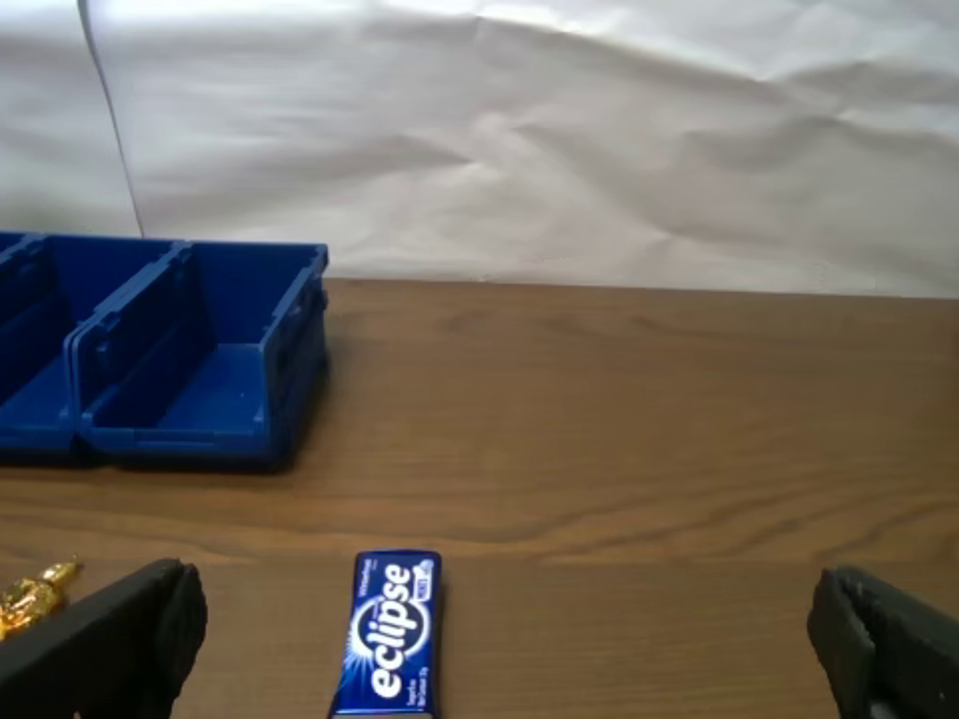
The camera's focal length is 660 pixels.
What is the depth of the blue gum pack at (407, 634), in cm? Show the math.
True span ~ 3.6 cm
Opposite edges: (348, 633), (440, 635)
Span in the image = sqrt((440 - 348)**2 + (635 - 633)**2) = 92 px
Distance from the camera = focal length * true span / span in the image = 660 * 3.6 / 92 = 25.8 cm
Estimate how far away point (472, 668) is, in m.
0.27
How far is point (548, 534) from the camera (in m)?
0.35
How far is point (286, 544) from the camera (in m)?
0.33
